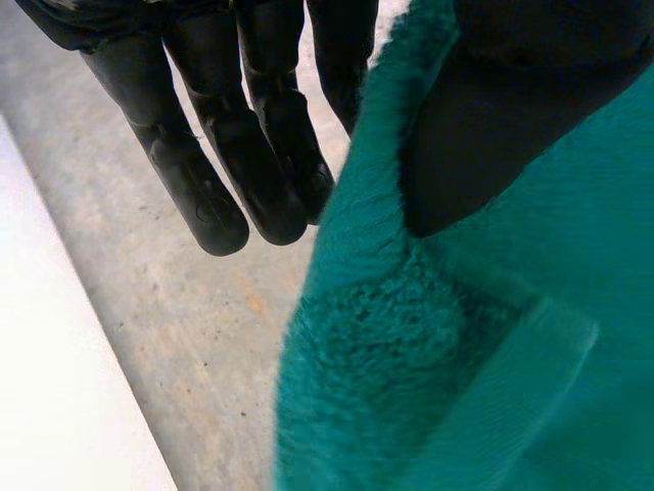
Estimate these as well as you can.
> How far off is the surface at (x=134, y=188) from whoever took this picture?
70.9 centimetres.
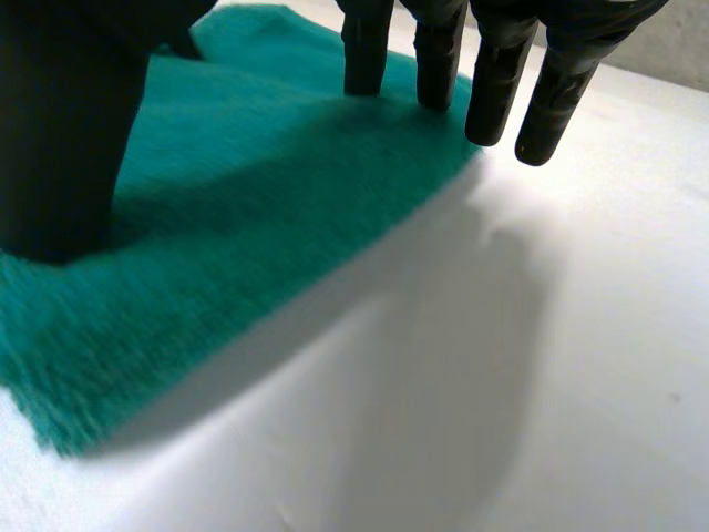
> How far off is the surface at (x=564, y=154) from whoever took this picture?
26.5 centimetres.
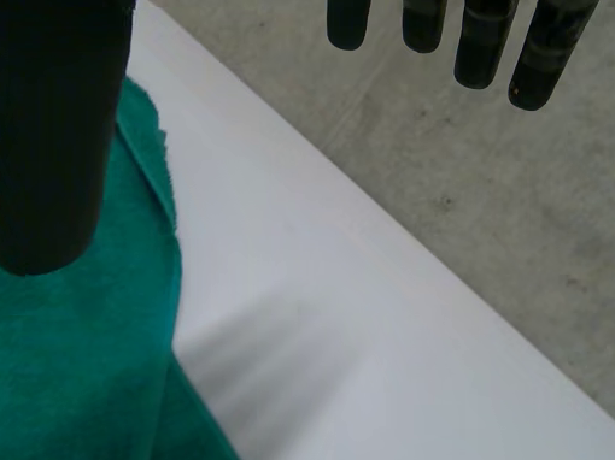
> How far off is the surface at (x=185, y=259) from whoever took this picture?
40.0 centimetres.
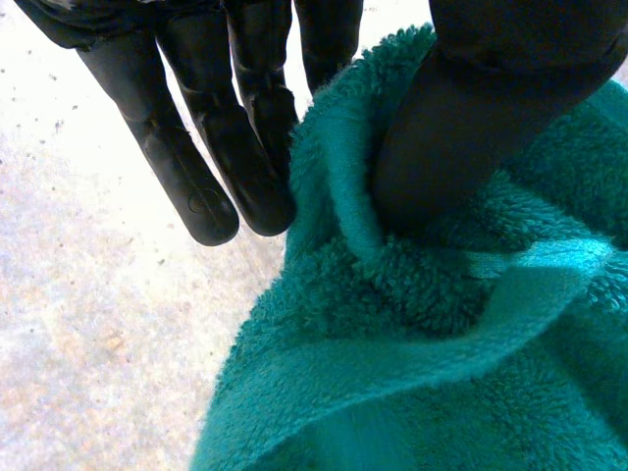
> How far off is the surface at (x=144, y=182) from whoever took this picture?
64.8 centimetres.
